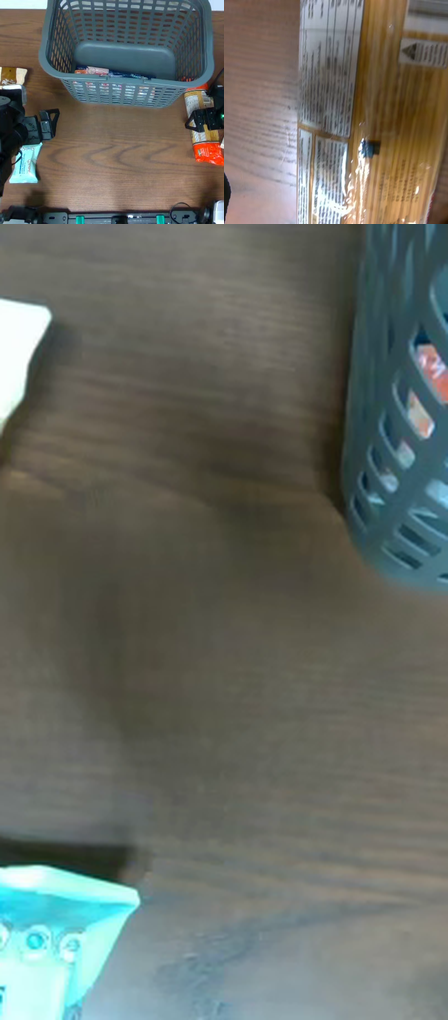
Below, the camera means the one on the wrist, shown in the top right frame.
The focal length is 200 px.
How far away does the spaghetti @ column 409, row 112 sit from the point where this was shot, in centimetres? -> 9.5 centimetres
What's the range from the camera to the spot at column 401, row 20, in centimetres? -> 8.5 centimetres
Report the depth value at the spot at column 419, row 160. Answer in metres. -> 0.101 metres
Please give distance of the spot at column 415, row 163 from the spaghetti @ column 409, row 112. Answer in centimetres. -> 2.8 centimetres
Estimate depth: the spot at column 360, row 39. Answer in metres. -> 0.089 metres
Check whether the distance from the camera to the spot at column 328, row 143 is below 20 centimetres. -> Yes
